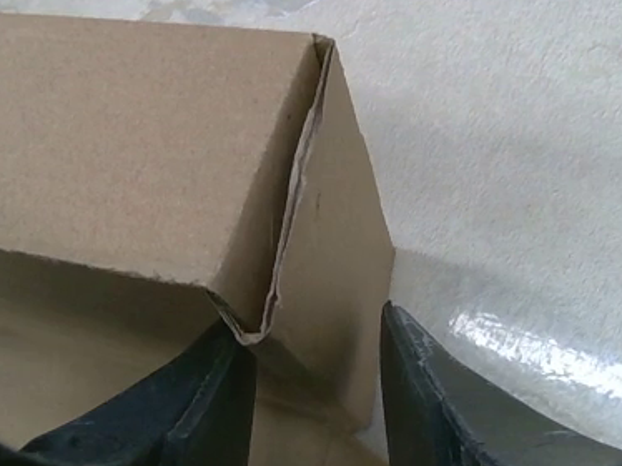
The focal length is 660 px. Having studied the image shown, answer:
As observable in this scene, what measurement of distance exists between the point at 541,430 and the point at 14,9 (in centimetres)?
24.9

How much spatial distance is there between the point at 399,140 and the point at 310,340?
0.092 metres

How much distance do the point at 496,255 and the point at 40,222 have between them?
0.121 metres

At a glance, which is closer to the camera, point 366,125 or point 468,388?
point 468,388

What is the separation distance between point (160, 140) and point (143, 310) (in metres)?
0.109

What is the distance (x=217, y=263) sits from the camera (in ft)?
0.298

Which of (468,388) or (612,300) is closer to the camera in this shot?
(468,388)

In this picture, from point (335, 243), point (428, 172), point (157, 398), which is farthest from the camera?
point (428, 172)

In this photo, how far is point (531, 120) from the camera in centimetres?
18.6

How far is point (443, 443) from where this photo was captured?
0.242 ft

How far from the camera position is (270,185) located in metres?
0.099

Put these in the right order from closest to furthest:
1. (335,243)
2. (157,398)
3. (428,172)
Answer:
(157,398) → (335,243) → (428,172)

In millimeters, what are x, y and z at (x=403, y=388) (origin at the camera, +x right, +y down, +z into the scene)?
(15, 25, 104)

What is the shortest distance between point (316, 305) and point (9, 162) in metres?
0.058

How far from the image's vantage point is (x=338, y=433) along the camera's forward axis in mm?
176

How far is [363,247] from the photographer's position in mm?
148

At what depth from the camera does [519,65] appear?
0.192 metres

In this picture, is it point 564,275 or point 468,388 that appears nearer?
point 468,388

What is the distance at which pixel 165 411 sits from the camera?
0.086m

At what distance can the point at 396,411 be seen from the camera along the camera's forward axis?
11.2 centimetres

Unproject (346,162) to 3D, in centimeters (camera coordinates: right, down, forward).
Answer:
(0.7, -1.3, 12.5)

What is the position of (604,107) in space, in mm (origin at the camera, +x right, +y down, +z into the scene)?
(82, -35, 182)

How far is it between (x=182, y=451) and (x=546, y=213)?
136 millimetres
